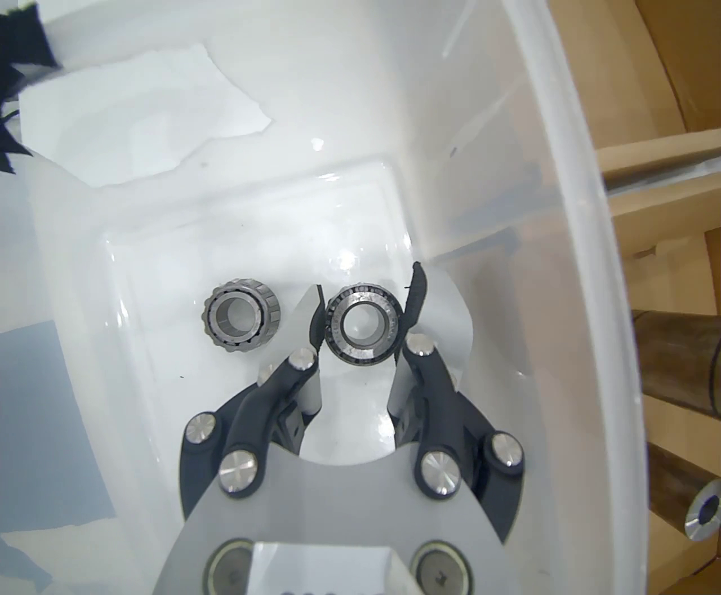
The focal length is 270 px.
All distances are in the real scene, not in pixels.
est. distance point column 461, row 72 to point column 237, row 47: 141 mm.
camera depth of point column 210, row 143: 148 mm.
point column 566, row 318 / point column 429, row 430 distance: 46 mm.
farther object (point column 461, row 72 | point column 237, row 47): Point column 237, row 47.
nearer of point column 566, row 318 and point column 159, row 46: Point column 566, row 318.
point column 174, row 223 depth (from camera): 147 mm.
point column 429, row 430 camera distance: 64 mm.
